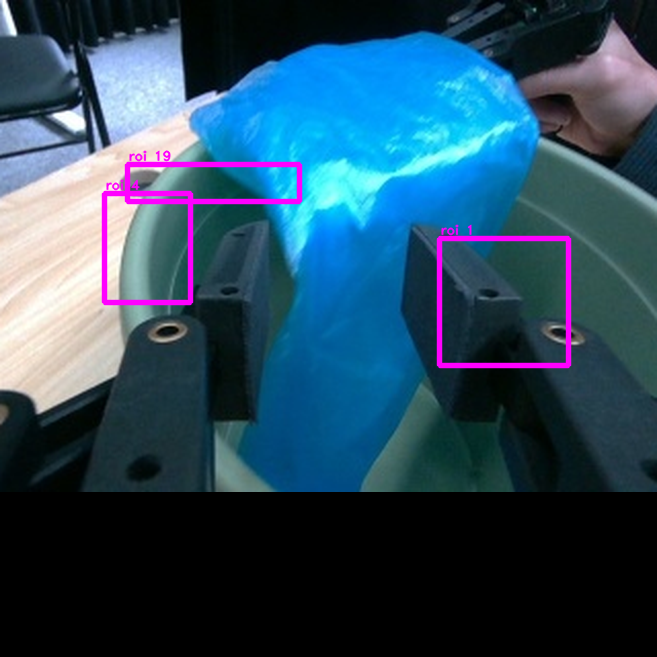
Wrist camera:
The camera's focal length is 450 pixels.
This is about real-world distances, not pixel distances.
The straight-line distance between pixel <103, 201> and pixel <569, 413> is 47 cm.
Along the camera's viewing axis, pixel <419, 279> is 10 cm out.
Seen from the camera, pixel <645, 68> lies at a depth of 29 cm.
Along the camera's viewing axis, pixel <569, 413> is 6 cm out.
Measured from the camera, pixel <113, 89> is 184 cm away.
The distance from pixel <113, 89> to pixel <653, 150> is 201 cm.
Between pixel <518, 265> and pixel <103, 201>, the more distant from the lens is pixel <103, 201>.
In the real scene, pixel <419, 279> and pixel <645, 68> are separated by 29 cm, point to point.
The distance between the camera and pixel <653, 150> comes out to 30 cm.
